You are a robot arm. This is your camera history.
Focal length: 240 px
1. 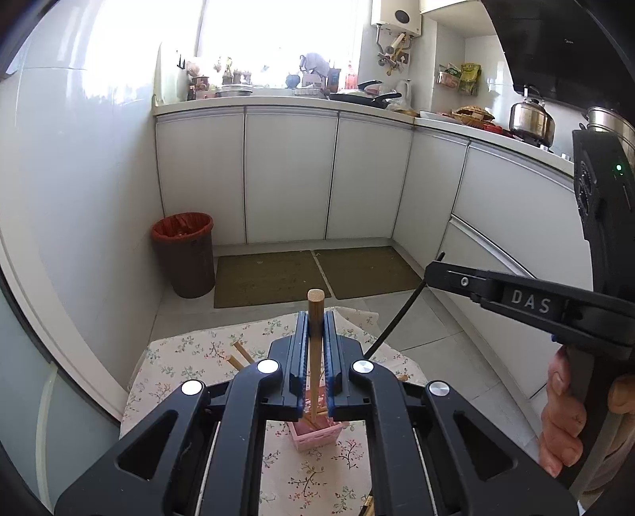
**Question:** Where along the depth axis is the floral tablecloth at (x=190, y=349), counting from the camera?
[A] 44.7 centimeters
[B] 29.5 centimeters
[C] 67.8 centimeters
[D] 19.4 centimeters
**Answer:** [A]

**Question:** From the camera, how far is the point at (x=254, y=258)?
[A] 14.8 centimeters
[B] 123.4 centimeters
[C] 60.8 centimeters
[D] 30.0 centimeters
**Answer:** [B]

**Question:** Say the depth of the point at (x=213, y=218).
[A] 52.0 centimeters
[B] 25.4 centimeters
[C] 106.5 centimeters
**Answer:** [C]

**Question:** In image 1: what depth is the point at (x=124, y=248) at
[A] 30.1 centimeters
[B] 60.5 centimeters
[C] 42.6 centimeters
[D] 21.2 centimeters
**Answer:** [B]

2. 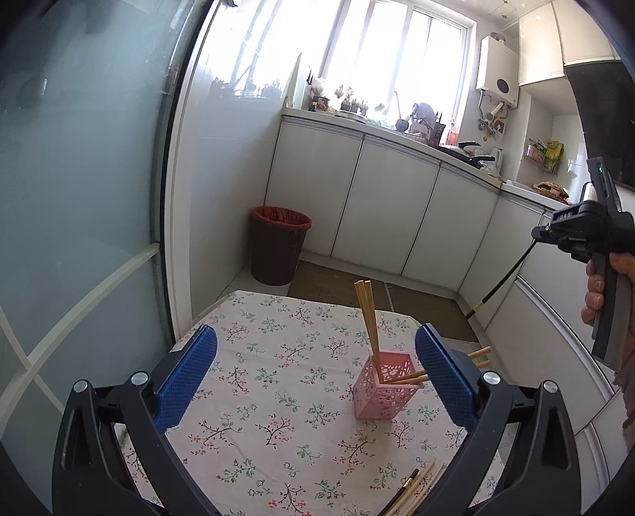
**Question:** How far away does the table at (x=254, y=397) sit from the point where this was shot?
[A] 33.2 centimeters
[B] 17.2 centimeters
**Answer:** [A]

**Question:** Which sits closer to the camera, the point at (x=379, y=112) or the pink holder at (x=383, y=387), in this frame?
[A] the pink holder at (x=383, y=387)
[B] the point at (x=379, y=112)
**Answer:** [A]

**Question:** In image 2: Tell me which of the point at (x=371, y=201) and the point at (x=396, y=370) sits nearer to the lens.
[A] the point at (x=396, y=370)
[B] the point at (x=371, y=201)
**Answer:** [A]

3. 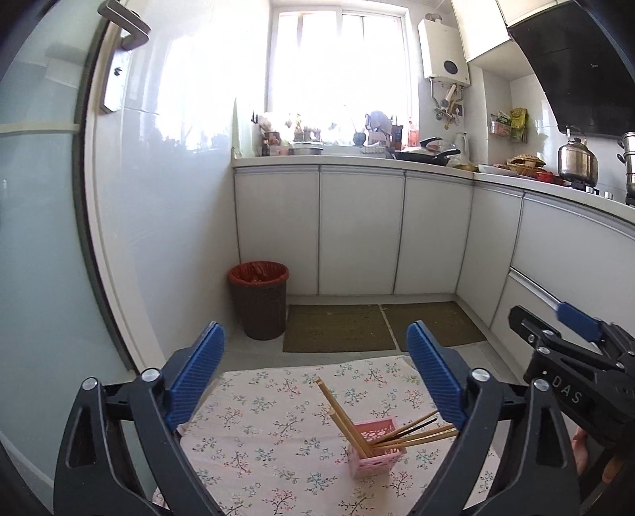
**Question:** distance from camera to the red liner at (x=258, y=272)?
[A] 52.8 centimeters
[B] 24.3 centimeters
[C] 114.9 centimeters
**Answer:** [C]

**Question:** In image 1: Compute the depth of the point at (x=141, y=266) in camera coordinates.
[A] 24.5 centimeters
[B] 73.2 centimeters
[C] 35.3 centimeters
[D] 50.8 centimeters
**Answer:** [B]

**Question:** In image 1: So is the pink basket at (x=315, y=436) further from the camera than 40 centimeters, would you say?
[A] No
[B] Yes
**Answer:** [A]

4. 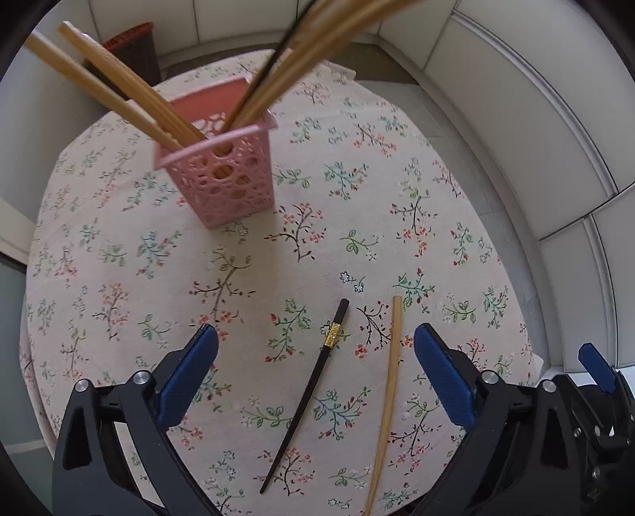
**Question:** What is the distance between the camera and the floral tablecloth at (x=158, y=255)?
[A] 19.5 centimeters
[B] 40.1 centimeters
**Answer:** [A]

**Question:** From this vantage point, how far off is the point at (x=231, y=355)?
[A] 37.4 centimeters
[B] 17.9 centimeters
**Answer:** [B]

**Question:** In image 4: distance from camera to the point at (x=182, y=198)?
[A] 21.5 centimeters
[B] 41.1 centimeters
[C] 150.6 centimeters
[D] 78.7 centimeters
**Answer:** [A]

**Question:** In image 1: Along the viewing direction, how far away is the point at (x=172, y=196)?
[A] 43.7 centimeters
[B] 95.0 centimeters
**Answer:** [B]

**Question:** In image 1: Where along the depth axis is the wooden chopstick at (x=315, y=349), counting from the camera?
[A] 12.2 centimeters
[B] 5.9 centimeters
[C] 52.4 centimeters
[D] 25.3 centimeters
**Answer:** [A]

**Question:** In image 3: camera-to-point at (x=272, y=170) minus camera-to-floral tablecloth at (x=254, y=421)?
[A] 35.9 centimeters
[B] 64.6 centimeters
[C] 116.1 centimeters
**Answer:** [B]

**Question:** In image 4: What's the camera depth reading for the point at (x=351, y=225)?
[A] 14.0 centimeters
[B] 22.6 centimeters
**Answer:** [B]

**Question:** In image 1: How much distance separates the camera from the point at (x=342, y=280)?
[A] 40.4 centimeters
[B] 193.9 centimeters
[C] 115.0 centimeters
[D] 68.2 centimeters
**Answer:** [C]

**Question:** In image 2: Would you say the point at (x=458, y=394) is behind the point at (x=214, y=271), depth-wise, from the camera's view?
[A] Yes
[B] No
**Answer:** [B]

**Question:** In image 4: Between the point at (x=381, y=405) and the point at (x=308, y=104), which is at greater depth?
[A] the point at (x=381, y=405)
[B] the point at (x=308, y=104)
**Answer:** [B]

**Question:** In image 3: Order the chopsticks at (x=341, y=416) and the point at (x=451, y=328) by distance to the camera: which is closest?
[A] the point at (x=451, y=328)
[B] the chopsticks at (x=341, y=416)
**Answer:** [B]

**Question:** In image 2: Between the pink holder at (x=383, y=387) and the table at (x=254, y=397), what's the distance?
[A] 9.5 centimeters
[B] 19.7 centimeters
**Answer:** [B]

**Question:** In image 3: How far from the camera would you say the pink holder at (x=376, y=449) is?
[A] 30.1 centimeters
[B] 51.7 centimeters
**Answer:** [A]

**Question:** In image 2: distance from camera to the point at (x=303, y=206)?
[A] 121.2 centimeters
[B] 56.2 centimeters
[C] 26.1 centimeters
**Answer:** [A]

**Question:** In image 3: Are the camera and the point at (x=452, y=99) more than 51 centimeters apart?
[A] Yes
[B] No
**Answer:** [A]

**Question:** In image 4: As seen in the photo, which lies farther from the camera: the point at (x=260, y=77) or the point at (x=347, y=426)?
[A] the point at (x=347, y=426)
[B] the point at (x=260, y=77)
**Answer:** [A]

